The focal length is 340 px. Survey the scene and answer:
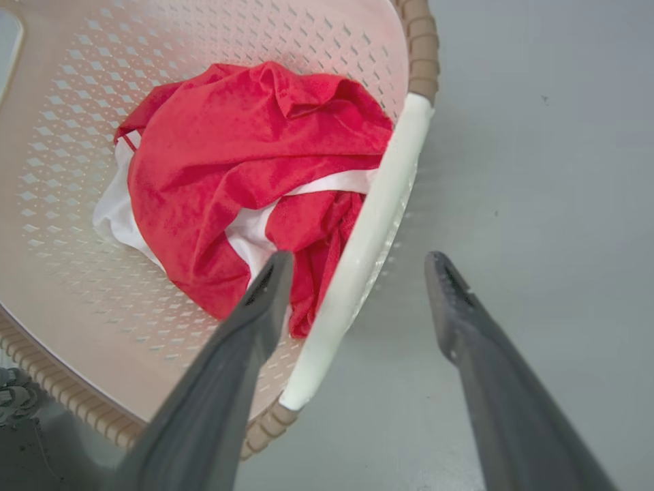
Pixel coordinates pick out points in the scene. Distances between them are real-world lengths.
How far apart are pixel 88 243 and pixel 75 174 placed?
0.228 ft

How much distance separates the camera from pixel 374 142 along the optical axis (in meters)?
0.249

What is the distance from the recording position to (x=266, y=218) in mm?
265

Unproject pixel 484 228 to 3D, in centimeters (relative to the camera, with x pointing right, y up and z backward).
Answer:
(12.7, 1.4, -26.1)

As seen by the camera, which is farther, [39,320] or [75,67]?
[75,67]

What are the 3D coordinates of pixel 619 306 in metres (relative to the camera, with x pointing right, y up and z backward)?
(0.214, -0.045, -0.225)

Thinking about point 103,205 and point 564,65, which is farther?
point 103,205

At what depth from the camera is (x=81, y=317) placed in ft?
0.757

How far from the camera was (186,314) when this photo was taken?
0.271 metres

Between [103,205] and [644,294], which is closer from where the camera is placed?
[644,294]

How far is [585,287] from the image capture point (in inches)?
9.23

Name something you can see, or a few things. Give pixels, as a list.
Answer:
- white handle (389, 184)

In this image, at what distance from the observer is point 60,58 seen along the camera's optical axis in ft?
0.905

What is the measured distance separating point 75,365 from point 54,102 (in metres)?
0.233

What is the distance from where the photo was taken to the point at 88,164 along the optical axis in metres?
0.328

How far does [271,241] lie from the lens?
262mm

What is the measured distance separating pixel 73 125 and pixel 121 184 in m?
0.067

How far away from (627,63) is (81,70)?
0.449 meters
